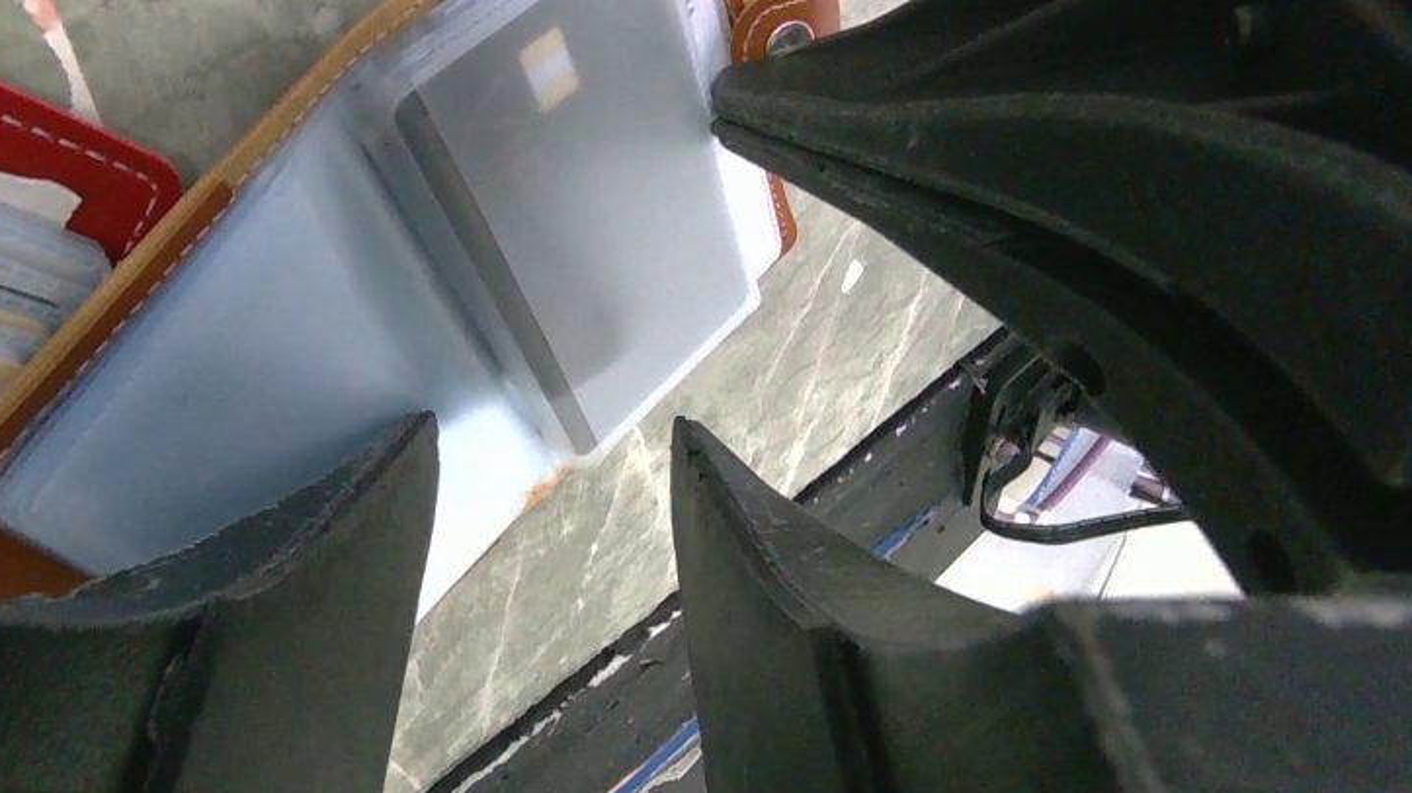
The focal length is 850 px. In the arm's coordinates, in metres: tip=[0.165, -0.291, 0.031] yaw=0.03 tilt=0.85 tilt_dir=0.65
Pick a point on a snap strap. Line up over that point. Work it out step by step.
Snap strap: at (789, 6)
Where the gripper would land: (513, 409)
Gap right in the picture ≈ 0.062 m
Gap up in the picture ≈ 0.068 m
Picture right, in the arm's axes = (cos(yaw), sin(yaw)) = (cos(0.03), sin(0.03)) = (1.000, 0.030)
Picture up, in the arm's axes = (-sin(yaw), cos(yaw)) = (-0.030, 1.000)
Move = gap right × picture right + gap up × picture up = 0.062 × (1.000, 0.030) + 0.068 × (-0.030, 1.000) = (0.060, 0.070) m
New position = tip + move = (0.165, -0.291) + (0.060, 0.070) = (0.225, -0.221) m
Length of the move = √(0.060² + 0.070²) = 0.092 m
Lined up before moving (within 0.02 m)? 0.092 ≥ 0.02, so no
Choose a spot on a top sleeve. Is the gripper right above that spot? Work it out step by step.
Top sleeve: at (249, 348)
Where the gripper would land: (513, 409)
Gap right in the picture ≈ -0.048 m
Gap up in the picture ≈ 0.031 m
Picture right, in the arm's axes = (cos(yaw), sin(yaw)) = (cos(0.03), sin(0.03)) = (1.000, 0.030)
Picture up, in the arm's axes = (-sin(yaw), cos(yaw)) = (-0.030, 1.000)
Move = gap right × picture right + gap up × picture up = -0.048 × (1.000, 0.030) + 0.031 × (-0.030, 1.000) = (-0.049, 0.030) m
New position = tip + move = (0.165, -0.291) + (-0.049, 0.030) = (0.116, -0.261) m
Length of the move = √((-0.049)² + 0.030²) = 0.057 m
Lined up (within 0.02 m)? 0.057 ≥ 0.02, so no
